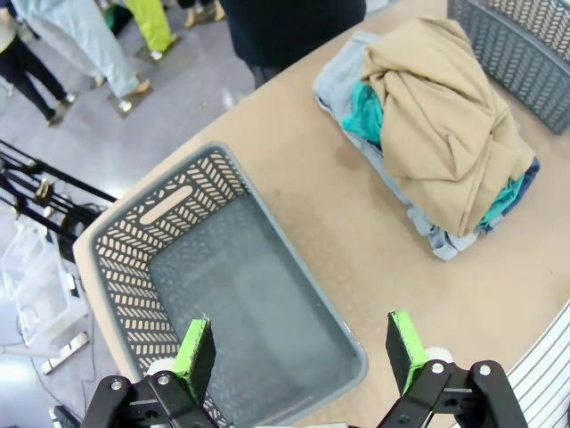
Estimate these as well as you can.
Question: What's the z-distance of the point at [305, 161] from the camera? (in centimetres)
Answer: 47.5 centimetres

Question: What's the depth to the point at [374, 230]? (in centimetres)
Answer: 41.9 centimetres

Question: How far back from the lens is the point at [507, 140]? (in centimetres)
Answer: 30.5 centimetres

Question: How much extra depth does the point at [77, 295] have over the point at [271, 32]? (in centimetres)
Answer: 85.7 centimetres

Question: Guess how far the point at [183, 137] is from the lens. (in centimetres)
Answer: 170.7 centimetres

